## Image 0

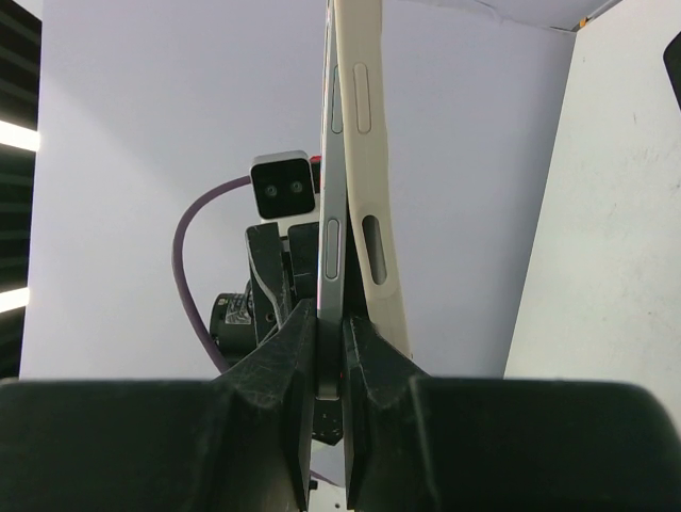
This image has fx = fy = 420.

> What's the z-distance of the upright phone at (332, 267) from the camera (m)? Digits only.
0.121
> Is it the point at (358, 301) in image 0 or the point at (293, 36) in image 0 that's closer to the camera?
point at (358, 301) in image 0
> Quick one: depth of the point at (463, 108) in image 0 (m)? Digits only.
0.767
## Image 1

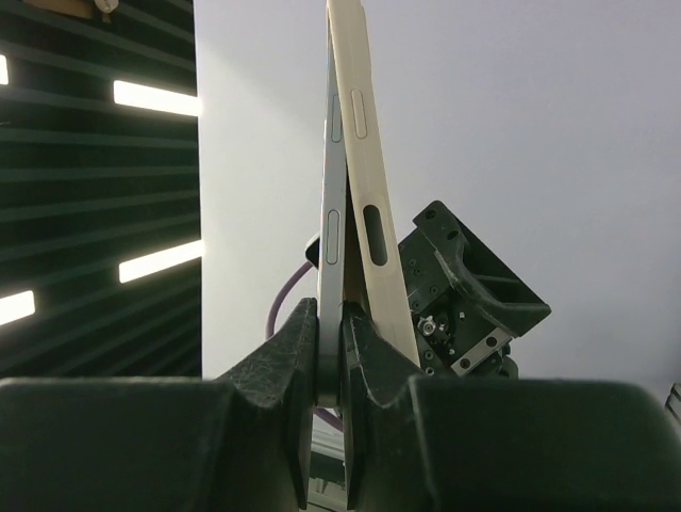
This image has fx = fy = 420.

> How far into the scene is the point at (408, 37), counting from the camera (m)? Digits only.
0.677
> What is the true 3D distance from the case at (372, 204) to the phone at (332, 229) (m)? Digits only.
0.015
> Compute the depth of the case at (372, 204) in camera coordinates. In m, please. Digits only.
0.128
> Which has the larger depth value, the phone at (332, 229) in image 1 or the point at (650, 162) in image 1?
point at (650, 162) in image 1
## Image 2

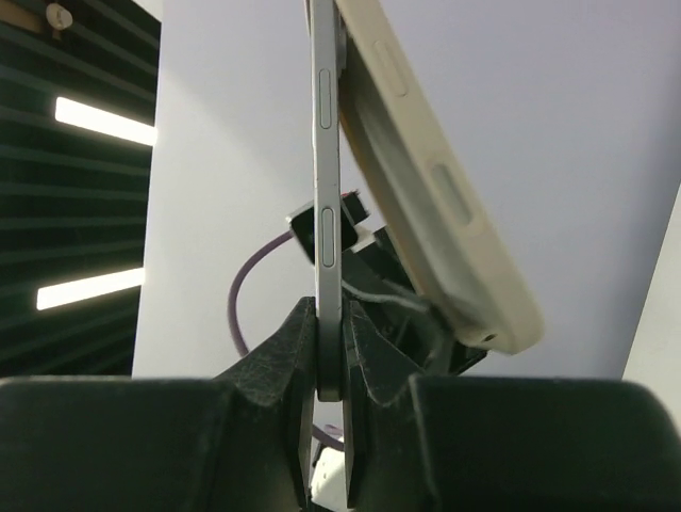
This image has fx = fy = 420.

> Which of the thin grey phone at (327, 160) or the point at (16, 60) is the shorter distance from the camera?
thin grey phone at (327, 160)
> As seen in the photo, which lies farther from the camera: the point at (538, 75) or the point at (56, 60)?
point at (56, 60)
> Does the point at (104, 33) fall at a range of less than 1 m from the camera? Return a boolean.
false
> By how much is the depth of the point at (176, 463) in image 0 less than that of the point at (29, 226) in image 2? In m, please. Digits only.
1.841
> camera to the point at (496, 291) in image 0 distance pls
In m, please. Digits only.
0.809
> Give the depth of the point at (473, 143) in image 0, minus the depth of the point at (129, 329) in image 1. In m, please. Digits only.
-1.459
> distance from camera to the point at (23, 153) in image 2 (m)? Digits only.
1.794
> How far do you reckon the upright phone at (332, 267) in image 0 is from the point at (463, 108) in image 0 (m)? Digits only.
0.739
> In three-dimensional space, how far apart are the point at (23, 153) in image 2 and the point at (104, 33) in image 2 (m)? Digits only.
0.739
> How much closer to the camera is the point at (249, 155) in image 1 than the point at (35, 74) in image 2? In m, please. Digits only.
0.966
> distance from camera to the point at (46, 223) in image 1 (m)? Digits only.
1.762
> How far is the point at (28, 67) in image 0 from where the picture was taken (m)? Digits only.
2.068
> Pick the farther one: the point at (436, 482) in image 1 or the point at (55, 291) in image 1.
point at (55, 291) in image 1
